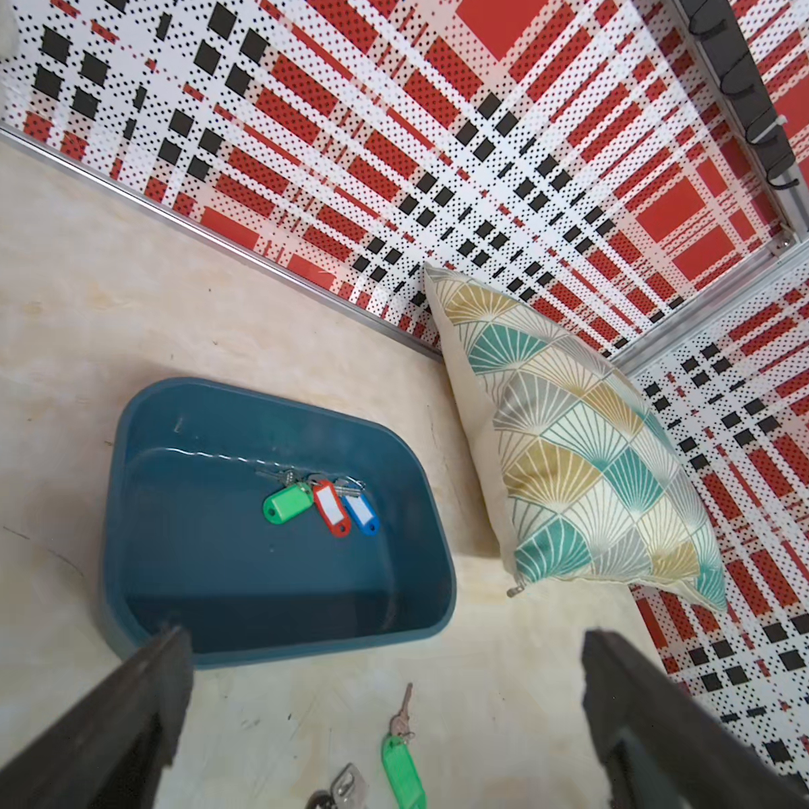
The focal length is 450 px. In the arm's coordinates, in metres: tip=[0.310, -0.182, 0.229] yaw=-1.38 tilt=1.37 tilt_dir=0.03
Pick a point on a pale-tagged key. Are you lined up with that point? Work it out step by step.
Pale-tagged key: at (351, 779)
Where the gripper would land, going straight down: below the image
Error right in the image ≈ 0.146 m
Error up in the image ≈ 0.027 m
Image right, in the arm's axes = (cos(yaw), sin(yaw)) = (cos(-1.38), sin(-1.38)) = (0.190, -0.982)
Image up, in the arm's axes = (-sin(yaw), cos(yaw)) = (0.982, 0.190)
Move = error right · image right + error up · image up = 0.146 · (0.190, -0.982) + 0.027 · (0.982, 0.190) = (0.054, -0.138) m
Goal = tip + move = (0.310, -0.182) + (0.054, -0.138) = (0.364, -0.320) m
Length of the move = √(0.054² + (-0.138)²) = 0.148 m
Lined up (within 0.02 m)? 0.148 ≥ 0.02, so no
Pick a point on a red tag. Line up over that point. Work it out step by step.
Red tag: at (333, 512)
Where the gripper would land, going straight down: below the image
Error right in the image ≈ 0.109 m
Error up in the image ≈ 0.195 m
Image right, in the arm's axes = (cos(yaw), sin(yaw)) = (cos(-1.38), sin(-1.38)) = (0.190, -0.982)
Image up, in the arm's axes = (-sin(yaw), cos(yaw)) = (0.982, 0.190)
Move = error right · image right + error up · image up = 0.109 · (0.190, -0.982) + 0.195 · (0.982, 0.190) = (0.212, -0.070) m
Goal = tip + move = (0.310, -0.182) + (0.212, -0.070) = (0.522, -0.252) m
Length of the move = √(0.212² + (-0.070)²) = 0.223 m
Lined up already (within 0.02 m)? 0.223 ≥ 0.02, so no
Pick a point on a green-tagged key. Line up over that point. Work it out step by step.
Green-tagged key: at (288, 503)
Where the gripper would land, going straight down: below the image
Error right in the image ≈ 0.066 m
Error up in the image ≈ 0.185 m
Image right, in the arm's axes = (cos(yaw), sin(yaw)) = (cos(-1.38), sin(-1.38)) = (0.190, -0.982)
Image up, in the arm's axes = (-sin(yaw), cos(yaw)) = (0.982, 0.190)
Move = error right · image right + error up · image up = 0.066 · (0.190, -0.982) + 0.185 · (0.982, 0.190) = (0.194, -0.030) m
Goal = tip + move = (0.310, -0.182) + (0.194, -0.030) = (0.504, -0.212) m
Length of the move = √(0.194² + (-0.030)²) = 0.196 m
Lined up already (within 0.02 m)? 0.196 ≥ 0.02, so no
